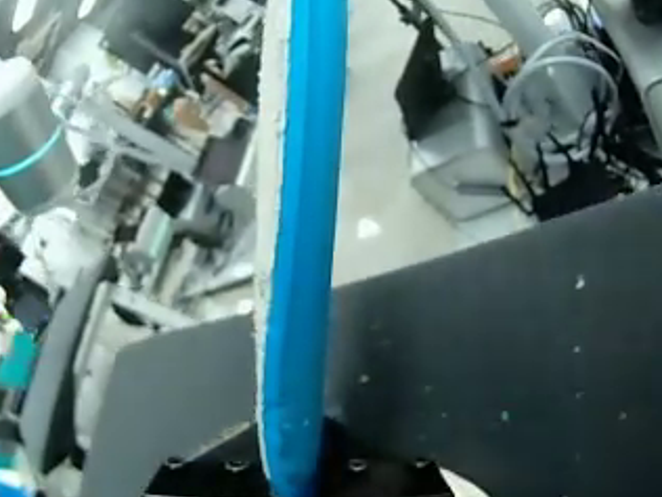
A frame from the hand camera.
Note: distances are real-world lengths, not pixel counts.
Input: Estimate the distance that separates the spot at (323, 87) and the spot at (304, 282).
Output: Straight line: 1.2 in.
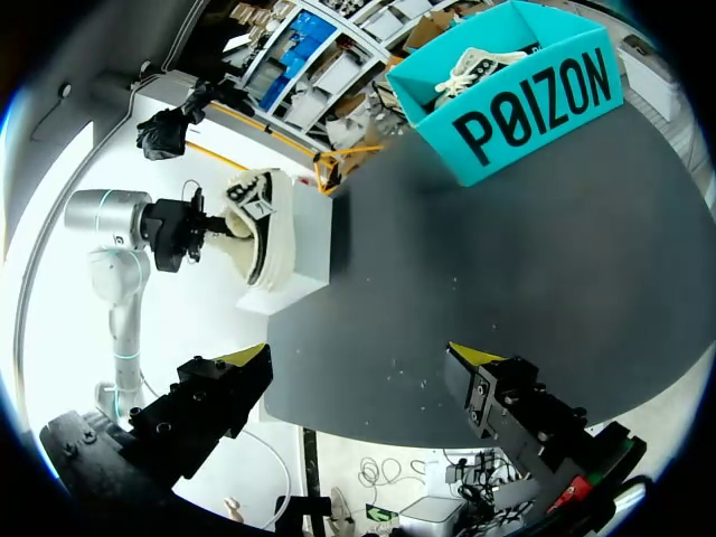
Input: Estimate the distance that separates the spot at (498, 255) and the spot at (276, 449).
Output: Straight line: 72.8 in.
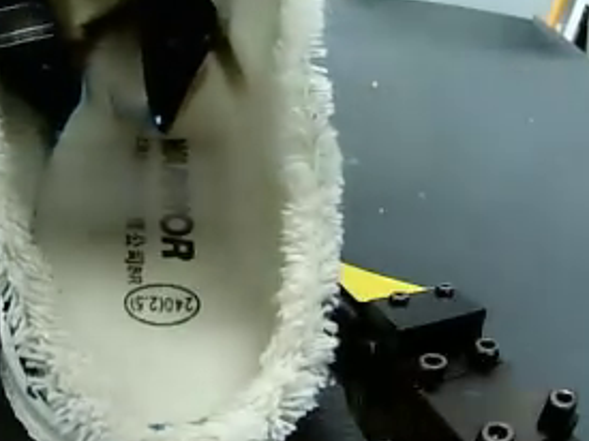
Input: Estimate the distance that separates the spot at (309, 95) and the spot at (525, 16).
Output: Straight line: 18.8 in.
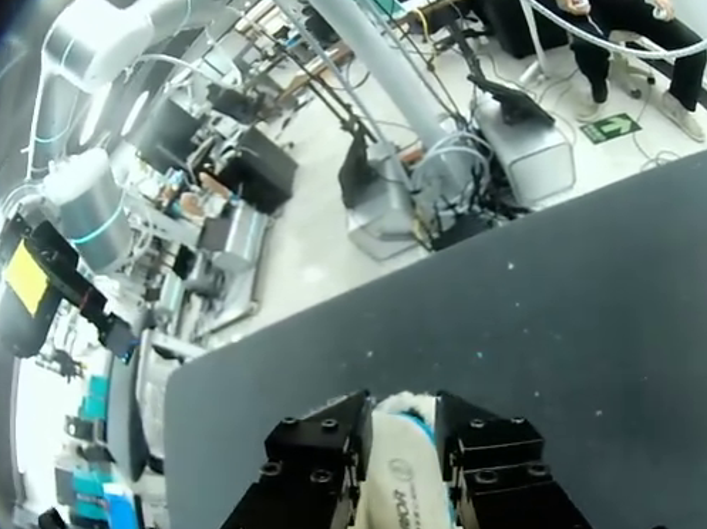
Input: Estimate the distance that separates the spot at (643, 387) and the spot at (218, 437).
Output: Straight line: 17.5 in.
